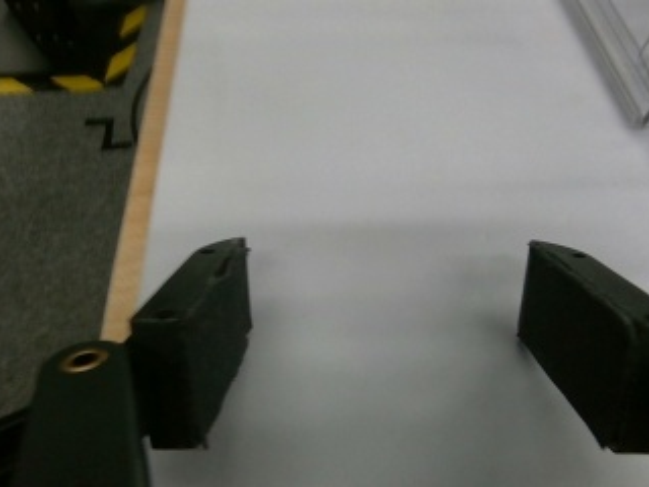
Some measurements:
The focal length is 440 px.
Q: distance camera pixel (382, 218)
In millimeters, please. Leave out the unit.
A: 125
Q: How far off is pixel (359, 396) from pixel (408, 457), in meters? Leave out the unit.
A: 0.017
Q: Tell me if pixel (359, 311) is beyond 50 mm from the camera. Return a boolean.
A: true
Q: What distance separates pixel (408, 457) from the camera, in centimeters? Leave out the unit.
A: 9.6
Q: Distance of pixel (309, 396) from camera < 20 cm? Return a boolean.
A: true
